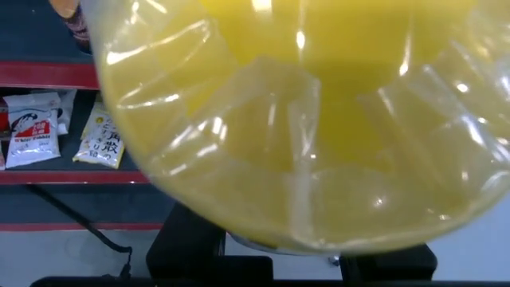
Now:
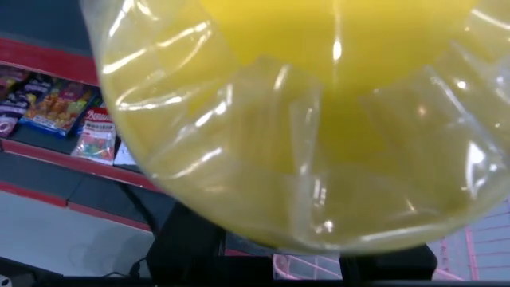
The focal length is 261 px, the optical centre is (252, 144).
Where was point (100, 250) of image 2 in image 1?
[34, 260]
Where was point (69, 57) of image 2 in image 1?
out of view
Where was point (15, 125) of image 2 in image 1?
out of view
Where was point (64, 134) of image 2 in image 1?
out of view
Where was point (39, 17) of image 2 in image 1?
out of view
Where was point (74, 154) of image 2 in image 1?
out of view
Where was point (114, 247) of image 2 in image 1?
[48, 253]
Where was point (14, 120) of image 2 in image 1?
out of view
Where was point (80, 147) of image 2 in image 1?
out of view
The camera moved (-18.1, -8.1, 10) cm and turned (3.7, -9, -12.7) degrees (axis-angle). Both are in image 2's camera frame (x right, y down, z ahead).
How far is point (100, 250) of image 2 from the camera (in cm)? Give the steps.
Same point in image 1: (34, 260)
Lens distortion: small
Without the rotation = (34, 260) rotated by (-3.7, 9, 12.7) degrees = (73, 223)
Disparity in x = 73 - 100 = -27 px
Pixels from centre = 73 - 252 = -179 px
Depth = (focal length * move right - pixels from centre * move ahead) / disparity = (261 * (-18.1) - (-179) * 10) / (-27) = (-4724.1 - (-1790)) / (-27) = -2934.1 / (-27) = 108.7 cm
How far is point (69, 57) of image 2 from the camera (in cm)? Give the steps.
Same point in image 1: out of view, so can't triangulate
Depth by eye ≈ 37.8 cm
